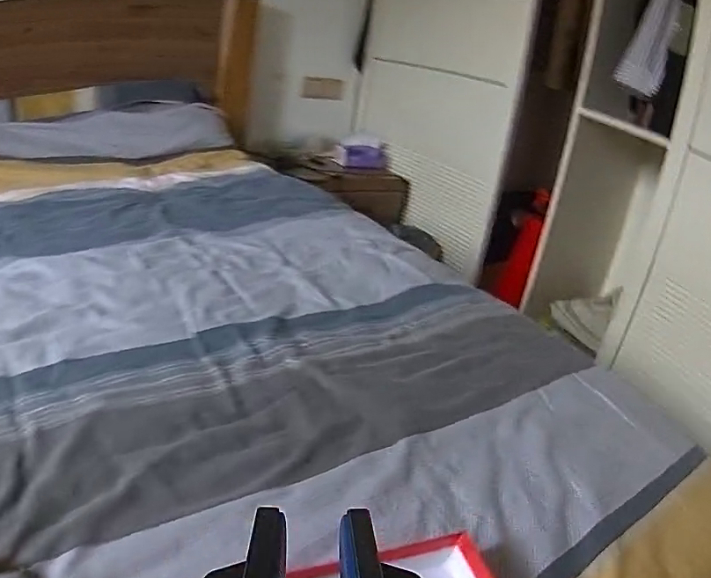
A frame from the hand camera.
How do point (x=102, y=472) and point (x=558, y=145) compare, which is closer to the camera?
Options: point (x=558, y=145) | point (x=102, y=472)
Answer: point (x=102, y=472)
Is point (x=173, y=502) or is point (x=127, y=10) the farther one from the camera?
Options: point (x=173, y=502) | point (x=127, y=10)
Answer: point (x=127, y=10)
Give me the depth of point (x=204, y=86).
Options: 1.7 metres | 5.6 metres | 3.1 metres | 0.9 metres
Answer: 1.7 metres
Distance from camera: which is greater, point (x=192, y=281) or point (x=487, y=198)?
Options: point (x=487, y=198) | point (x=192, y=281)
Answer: point (x=487, y=198)
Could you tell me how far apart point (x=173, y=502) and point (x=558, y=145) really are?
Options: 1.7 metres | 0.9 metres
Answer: 1.7 metres
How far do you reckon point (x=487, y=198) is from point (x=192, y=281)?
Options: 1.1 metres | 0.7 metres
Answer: 1.1 metres
